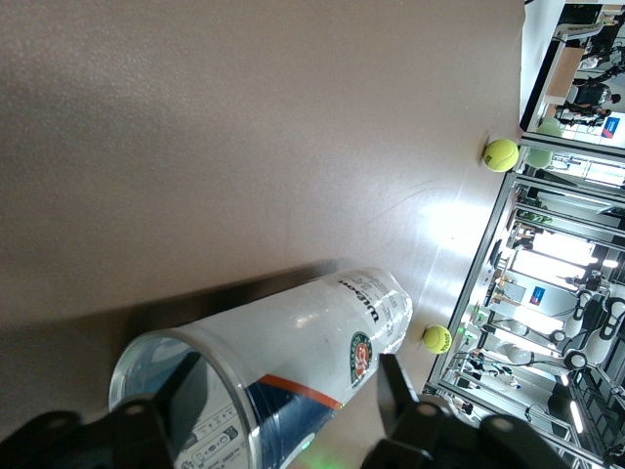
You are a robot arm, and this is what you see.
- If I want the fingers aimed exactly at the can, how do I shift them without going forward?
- The horizontal and vertical correction to target the can is 1 millimeter left and 13 millimeters up.
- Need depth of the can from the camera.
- In this image, the depth of the can is roughly 160 millimeters.
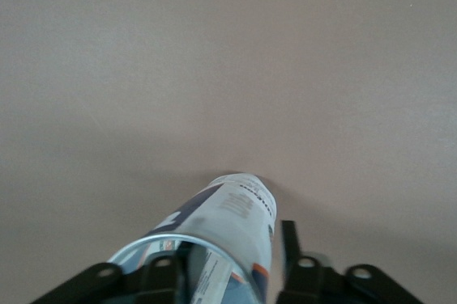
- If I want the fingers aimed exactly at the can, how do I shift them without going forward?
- The horizontal and vertical correction to target the can is 6 millimeters left and 20 millimeters up.
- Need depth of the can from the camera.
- In this image, the depth of the can is roughly 152 millimeters.
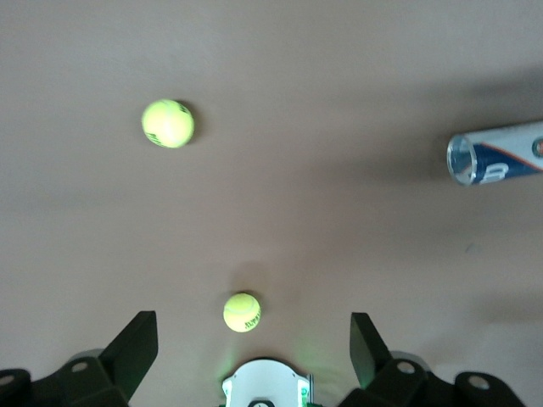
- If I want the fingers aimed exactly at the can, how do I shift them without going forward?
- The horizontal and vertical correction to target the can is 317 millimeters right and 109 millimeters up.
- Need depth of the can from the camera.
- In this image, the depth of the can is roughly 449 millimeters.
